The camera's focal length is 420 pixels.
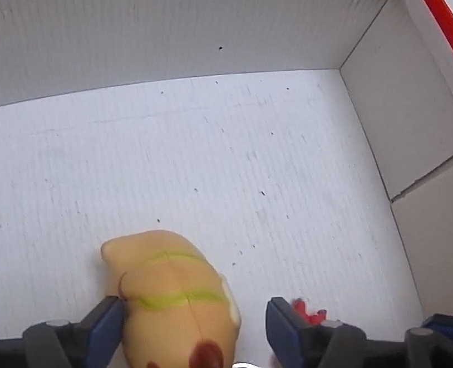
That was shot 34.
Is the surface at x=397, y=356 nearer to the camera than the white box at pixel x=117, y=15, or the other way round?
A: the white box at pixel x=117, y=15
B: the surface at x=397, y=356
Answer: B
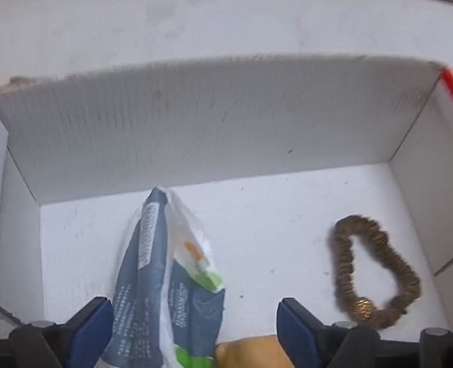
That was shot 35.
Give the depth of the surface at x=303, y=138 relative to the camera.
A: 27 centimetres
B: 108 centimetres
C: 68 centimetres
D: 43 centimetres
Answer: A
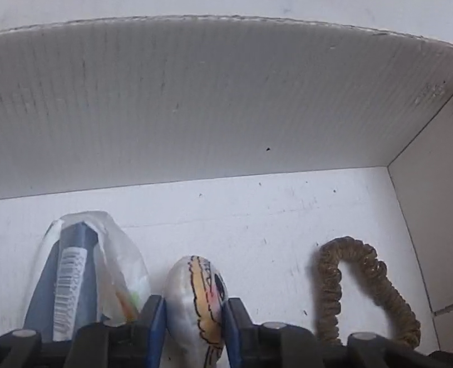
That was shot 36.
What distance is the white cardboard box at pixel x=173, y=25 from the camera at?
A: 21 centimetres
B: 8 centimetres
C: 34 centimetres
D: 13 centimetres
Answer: D
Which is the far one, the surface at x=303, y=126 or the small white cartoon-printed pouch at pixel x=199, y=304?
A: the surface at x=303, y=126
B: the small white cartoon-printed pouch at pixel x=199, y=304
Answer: A
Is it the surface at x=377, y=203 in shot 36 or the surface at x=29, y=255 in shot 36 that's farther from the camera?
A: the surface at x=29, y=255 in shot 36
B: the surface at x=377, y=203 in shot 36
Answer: B
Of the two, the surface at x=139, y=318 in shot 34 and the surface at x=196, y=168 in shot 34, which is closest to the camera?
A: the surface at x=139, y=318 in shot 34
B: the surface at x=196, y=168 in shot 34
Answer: A
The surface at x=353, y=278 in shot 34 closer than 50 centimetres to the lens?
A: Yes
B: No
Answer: A
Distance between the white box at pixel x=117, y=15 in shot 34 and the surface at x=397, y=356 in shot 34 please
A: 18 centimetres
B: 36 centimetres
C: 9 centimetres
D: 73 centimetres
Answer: A
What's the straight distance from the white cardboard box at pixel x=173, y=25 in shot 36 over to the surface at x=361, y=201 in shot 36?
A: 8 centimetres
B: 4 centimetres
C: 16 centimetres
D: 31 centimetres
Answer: C
